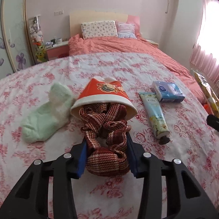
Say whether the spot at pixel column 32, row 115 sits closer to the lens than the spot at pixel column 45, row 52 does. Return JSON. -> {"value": true}
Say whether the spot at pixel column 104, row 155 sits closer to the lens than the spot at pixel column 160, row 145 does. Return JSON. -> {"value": true}
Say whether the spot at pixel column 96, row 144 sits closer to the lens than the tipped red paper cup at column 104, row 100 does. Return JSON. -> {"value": true}
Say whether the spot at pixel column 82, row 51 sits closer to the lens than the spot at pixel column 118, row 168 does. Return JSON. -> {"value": false}
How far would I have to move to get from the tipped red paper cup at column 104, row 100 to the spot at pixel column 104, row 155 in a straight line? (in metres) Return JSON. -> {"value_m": 0.063}
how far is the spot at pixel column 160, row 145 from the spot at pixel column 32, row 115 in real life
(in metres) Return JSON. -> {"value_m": 0.220}
